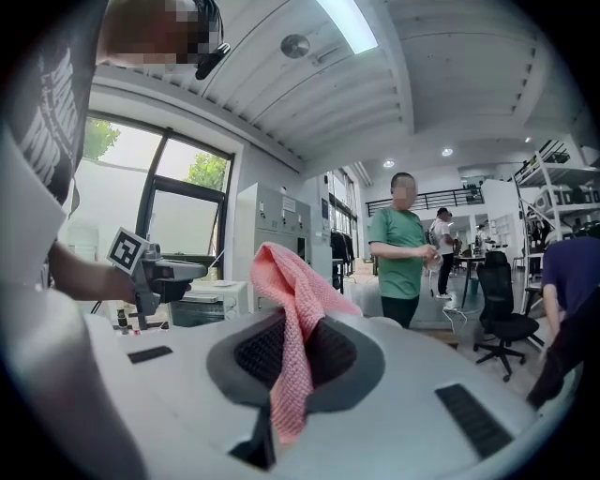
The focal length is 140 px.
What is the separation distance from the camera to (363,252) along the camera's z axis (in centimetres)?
600.8

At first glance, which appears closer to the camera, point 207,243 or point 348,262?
point 207,243

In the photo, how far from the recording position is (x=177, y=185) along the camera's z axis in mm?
1241

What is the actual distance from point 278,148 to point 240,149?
1.998ft

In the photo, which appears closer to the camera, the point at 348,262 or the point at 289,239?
the point at 289,239

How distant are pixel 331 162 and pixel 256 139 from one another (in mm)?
1230

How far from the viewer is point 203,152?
149.5cm

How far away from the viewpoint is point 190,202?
1.423m

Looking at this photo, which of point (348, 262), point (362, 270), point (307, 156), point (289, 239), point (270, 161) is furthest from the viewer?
point (362, 270)

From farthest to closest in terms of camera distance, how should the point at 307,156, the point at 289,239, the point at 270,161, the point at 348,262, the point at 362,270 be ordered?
the point at 362,270 > the point at 348,262 > the point at 307,156 > the point at 270,161 > the point at 289,239

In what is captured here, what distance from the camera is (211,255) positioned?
5.396 feet

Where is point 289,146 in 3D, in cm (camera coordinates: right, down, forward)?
(-17.3, -147.8, 206.1)

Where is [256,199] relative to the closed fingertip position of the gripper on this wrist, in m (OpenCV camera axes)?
(-0.392, -0.407, 1.137)

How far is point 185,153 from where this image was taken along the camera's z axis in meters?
1.300

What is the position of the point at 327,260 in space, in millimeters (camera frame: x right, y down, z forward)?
(422, 341, 2108)

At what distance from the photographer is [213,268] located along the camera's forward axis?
5.272ft

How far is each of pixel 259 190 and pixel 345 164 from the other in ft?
5.183

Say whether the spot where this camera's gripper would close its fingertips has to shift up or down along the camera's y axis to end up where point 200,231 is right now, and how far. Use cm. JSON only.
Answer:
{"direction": "up", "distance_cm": 13.6}

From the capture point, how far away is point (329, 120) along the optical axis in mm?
1527

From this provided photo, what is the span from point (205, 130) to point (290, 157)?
1.343 metres

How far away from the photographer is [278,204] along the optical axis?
1.468 meters

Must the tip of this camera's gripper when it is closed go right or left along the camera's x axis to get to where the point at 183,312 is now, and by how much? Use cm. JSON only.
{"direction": "left", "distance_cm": 59.7}

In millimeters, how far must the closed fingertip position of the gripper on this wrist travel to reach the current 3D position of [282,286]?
16

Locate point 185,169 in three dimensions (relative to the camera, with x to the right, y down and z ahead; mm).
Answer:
(-1378, -825, 1326)

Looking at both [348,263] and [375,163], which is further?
[375,163]

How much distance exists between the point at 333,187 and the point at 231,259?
4064 mm

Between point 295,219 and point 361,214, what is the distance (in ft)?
17.760
